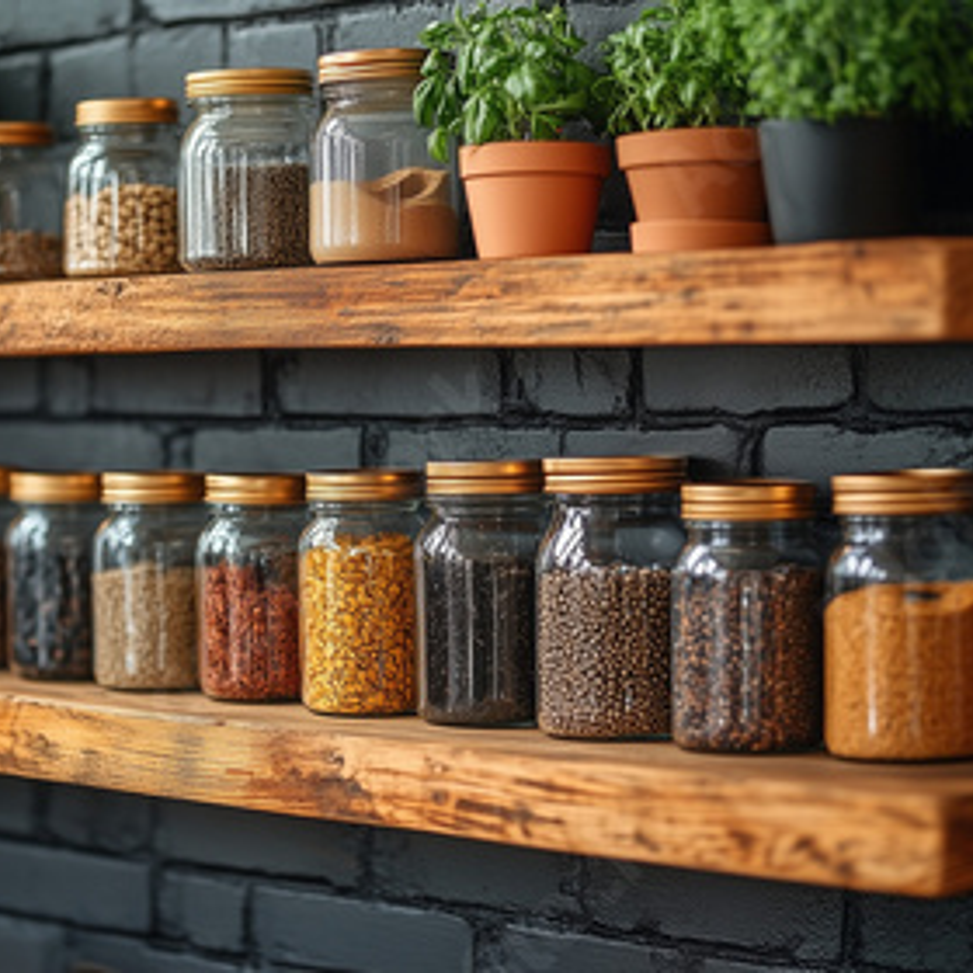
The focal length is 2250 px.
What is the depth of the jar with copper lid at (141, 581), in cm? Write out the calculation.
Edge pixels: (152, 471), (141, 691)
Real span: about 19.2 cm
Span in pixels = sqrt((152 - 141)^2 + (691 - 471)^2) = 220 px
Distance = focal length * real span / span in pixels = 2250 * 19.2 / 220 = 196.4 cm
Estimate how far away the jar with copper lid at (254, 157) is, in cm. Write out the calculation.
Edge pixels: (246, 68), (246, 269)
Real span: about 16.5 cm
Span in pixels = 269 - 68 = 201 px
Distance = focal length * real span / span in pixels = 2250 * 16.5 / 201 = 184.7 cm
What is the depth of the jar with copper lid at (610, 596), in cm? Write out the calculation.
Edge pixels: (612, 456), (606, 739)
Real span: about 20.9 cm
Span in pixels = sqrt((612 - 606)^2 + (739 - 456)^2) = 283 px
Distance = focal length * real span / span in pixels = 2250 * 20.9 / 283 = 166.2 cm
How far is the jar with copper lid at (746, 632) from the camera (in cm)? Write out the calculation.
Edge pixels: (746, 480), (746, 753)
Real span: about 19.2 cm
Span in pixels = 753 - 480 = 273 px
Distance = focal length * real span / span in pixels = 2250 * 19.2 / 273 = 158.2 cm
